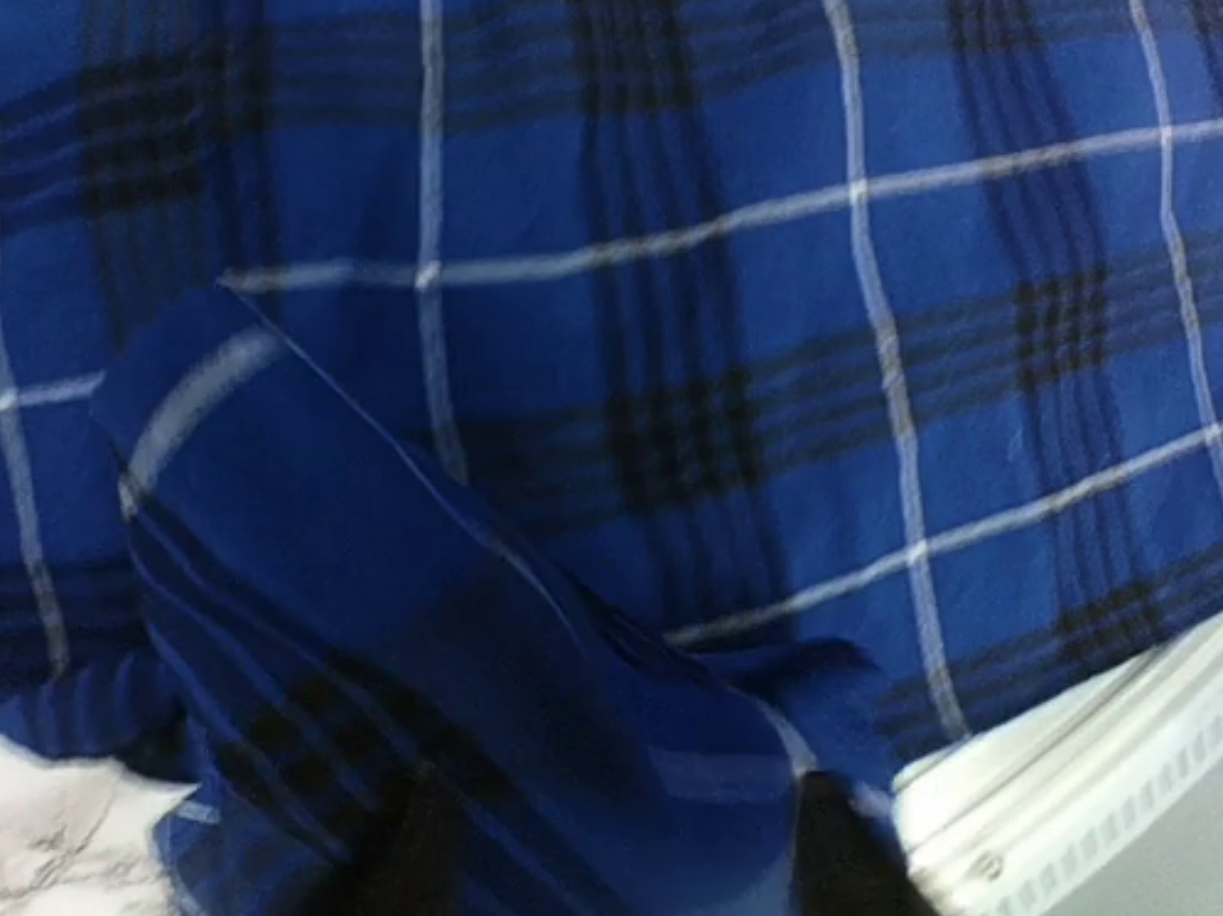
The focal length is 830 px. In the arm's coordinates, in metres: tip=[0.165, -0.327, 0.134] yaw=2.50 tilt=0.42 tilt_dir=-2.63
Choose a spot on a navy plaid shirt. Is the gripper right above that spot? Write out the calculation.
Navy plaid shirt: pixel (836, 190)
Where the gripper would land: (542, 573)
Gap right in the image ≈ 0.081 m
Gap up in the image ≈ 0.099 m
Image right, in the arm's axes = (cos(yaw), sin(yaw)) = (cos(2.50), sin(2.50)) = (-0.801, 0.598)
Image up, in the arm's axes = (-sin(yaw), cos(yaw)) = (-0.598, -0.801)
Move = gap right · image right + gap up · image up = 0.081 · (-0.801, 0.598) + 0.099 · (-0.598, -0.801) = (-0.124, -0.031) m
Goal = tip + move = (0.165, -0.327) + (-0.124, -0.031) = (0.041, -0.358) m
Length of the move = √((-0.124)² + (-0.031)²) = 0.128 m
Lined up (within 0.02 m)? 0.128 ≥ 0.02, so no
